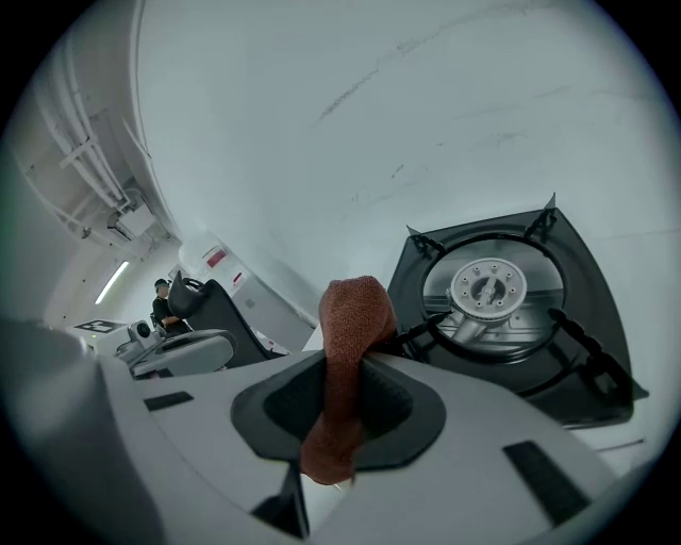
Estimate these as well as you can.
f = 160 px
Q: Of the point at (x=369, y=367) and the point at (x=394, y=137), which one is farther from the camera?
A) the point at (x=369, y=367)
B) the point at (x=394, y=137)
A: B) the point at (x=394, y=137)
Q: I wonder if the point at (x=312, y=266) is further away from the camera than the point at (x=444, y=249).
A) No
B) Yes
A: B) Yes
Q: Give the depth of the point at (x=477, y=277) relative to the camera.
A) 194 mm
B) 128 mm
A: B) 128 mm
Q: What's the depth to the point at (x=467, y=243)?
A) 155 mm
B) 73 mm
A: A) 155 mm
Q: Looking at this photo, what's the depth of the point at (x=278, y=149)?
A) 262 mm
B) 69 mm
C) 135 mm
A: A) 262 mm
